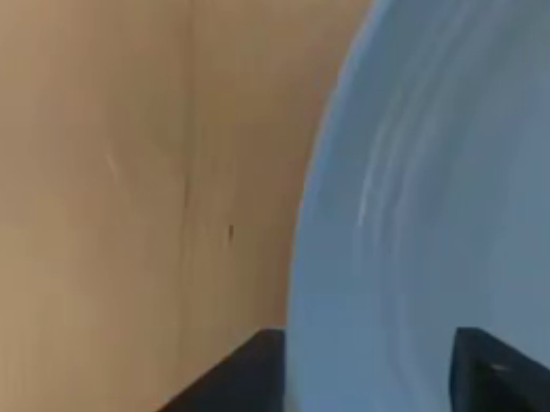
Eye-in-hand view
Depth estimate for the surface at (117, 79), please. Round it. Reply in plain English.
I'd estimate 15 cm.

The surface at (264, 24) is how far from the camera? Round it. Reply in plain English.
Roughly 15 cm.

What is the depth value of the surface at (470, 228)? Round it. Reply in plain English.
Around 15 cm.

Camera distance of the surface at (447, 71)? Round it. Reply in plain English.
Looks like 14 cm.

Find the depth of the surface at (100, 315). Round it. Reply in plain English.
It's 16 cm away.

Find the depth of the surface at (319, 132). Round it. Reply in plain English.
Roughly 16 cm from the viewpoint.

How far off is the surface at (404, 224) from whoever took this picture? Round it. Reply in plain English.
15 cm or so.

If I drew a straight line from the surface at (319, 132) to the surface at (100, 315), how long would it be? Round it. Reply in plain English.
They're about 7 cm apart.

